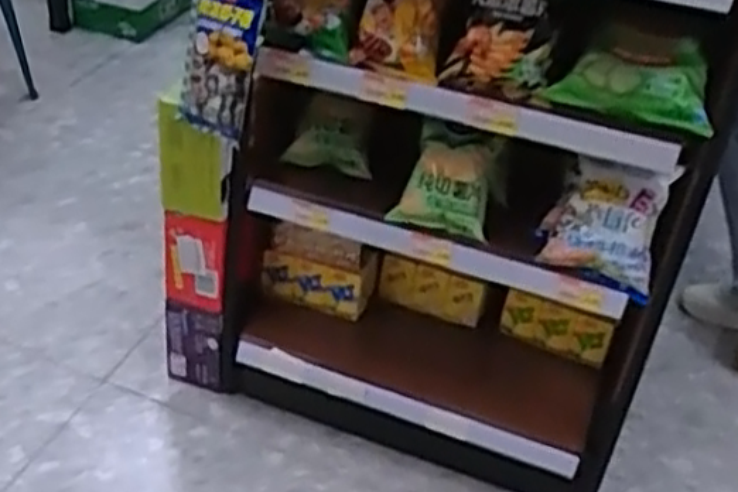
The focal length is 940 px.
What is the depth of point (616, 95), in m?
1.291
